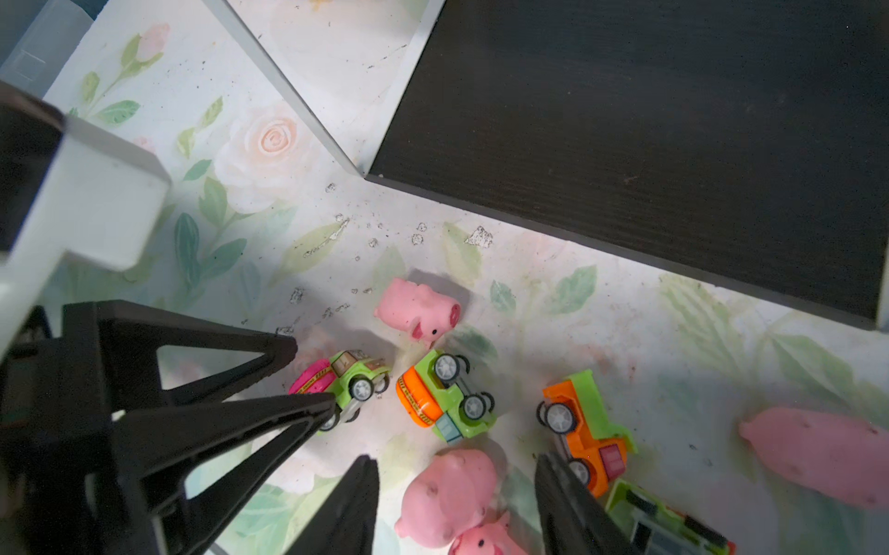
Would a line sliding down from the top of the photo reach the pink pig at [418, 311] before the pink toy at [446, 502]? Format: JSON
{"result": "yes"}
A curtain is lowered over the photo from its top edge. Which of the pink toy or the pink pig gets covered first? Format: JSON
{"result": "the pink pig"}
